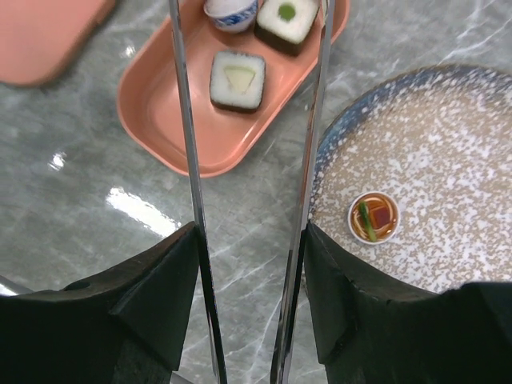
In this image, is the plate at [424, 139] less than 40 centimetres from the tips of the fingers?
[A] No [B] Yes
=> B
